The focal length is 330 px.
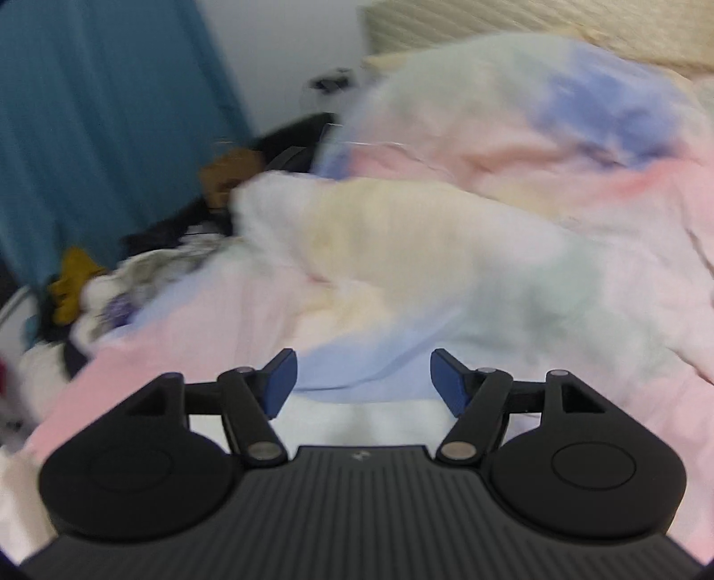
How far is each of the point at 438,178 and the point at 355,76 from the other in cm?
102.5

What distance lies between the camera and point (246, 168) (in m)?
1.380

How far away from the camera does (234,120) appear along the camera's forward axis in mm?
1673

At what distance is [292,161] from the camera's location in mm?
1096

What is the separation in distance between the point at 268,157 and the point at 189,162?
0.453 meters

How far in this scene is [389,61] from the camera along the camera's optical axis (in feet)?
2.940

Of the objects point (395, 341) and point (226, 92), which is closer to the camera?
point (395, 341)

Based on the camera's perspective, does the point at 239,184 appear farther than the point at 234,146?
No

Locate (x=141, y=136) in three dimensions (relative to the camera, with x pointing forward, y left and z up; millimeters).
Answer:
(1253, 1096, 696)

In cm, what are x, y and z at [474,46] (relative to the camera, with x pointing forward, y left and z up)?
(41.2, -17.5, 36.8)

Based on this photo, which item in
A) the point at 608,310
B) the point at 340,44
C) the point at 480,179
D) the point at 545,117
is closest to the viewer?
the point at 608,310

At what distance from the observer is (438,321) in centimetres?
29.9

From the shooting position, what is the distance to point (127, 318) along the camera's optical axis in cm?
82.4

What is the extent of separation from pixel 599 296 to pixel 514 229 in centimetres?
9.7

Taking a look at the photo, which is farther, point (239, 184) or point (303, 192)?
point (239, 184)

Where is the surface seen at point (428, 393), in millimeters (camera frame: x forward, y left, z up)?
(258, -53, -94)

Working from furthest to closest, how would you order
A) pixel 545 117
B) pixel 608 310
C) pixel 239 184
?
pixel 239 184 → pixel 545 117 → pixel 608 310

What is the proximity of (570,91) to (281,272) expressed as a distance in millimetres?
510

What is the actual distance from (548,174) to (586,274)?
0.231m

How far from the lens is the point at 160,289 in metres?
0.915

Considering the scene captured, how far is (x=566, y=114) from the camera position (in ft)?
1.210

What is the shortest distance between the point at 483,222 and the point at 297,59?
1465 mm

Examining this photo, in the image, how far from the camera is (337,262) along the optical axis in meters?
0.406
